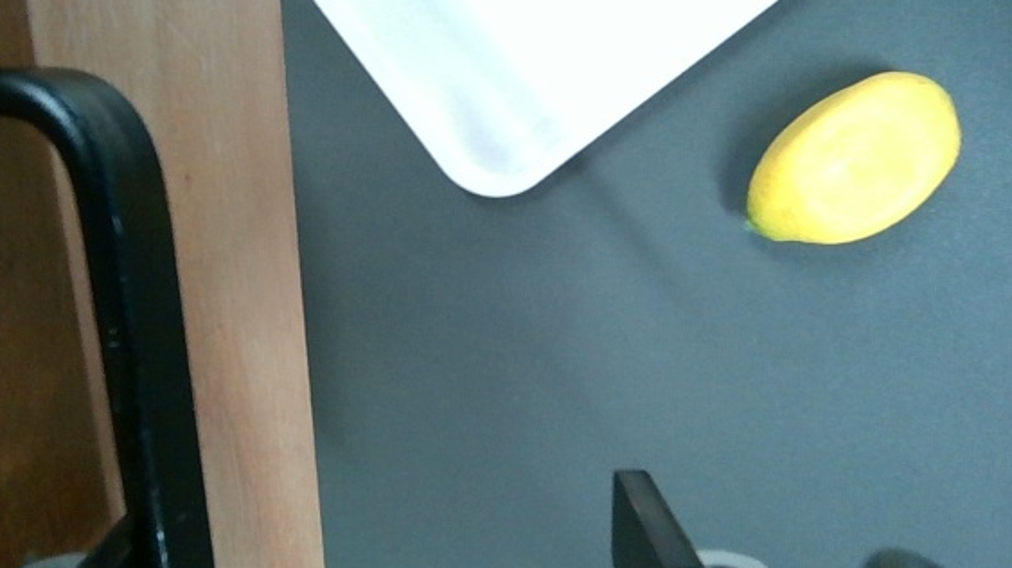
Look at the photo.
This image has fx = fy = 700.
What does the lemon measure across?
Approximately 0.056 m.
ok so the lemon and the thin black bar handle, which one is further away from the camera in this shot
The lemon.
